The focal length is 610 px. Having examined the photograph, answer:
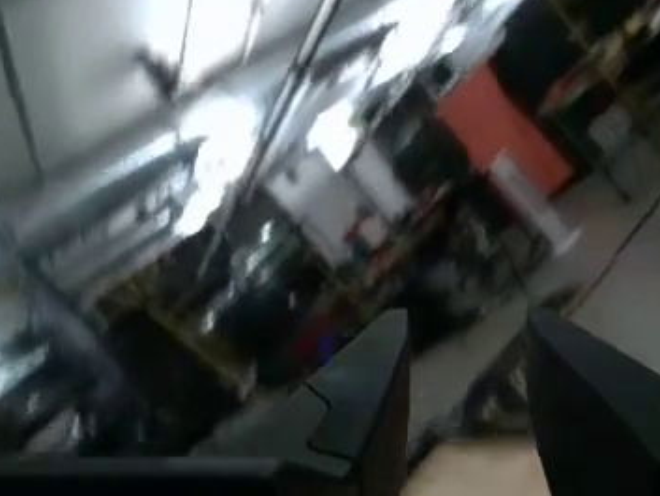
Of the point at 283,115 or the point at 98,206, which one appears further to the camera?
the point at 283,115

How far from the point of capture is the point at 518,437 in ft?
2.164

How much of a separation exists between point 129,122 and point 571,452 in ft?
12.215

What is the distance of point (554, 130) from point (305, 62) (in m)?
1.688

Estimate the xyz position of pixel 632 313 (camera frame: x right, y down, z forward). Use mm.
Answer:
(1310, 286, 2499)

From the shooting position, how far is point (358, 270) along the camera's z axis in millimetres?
4326

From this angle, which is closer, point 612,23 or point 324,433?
point 324,433

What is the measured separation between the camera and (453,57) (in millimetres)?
4277

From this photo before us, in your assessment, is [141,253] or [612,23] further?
[141,253]

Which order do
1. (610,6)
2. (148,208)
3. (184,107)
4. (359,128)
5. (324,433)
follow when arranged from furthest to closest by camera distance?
(359,128), (148,208), (184,107), (610,6), (324,433)

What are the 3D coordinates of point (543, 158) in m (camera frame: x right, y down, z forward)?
(1.427, -0.601, 3.922)

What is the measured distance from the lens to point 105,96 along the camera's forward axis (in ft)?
10.696

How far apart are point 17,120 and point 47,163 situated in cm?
40.7

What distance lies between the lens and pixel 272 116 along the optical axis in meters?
4.139

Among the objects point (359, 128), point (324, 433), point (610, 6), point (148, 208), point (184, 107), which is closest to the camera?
point (324, 433)

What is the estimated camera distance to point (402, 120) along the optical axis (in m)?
4.377

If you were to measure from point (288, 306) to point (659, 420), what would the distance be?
428.9 centimetres

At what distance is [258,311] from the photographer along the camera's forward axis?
4322 millimetres

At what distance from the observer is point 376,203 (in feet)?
14.355

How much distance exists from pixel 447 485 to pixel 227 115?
3.514 m

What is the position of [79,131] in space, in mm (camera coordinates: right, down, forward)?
(-1292, -609, 3353)

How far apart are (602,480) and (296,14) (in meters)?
3.907

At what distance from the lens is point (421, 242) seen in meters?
4.288
